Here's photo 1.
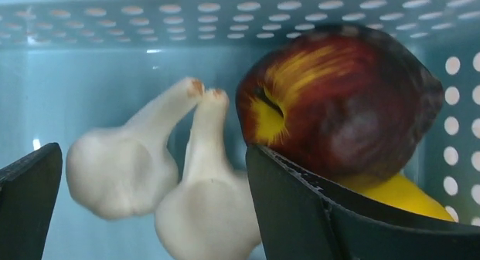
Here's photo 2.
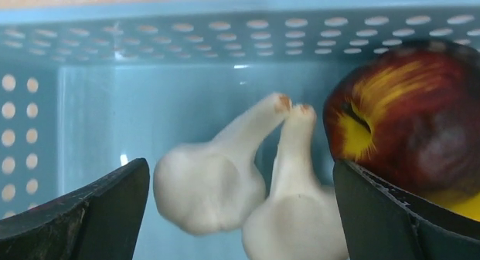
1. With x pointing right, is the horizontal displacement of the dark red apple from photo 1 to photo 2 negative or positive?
positive
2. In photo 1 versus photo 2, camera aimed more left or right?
right
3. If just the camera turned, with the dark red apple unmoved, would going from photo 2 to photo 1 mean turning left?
no
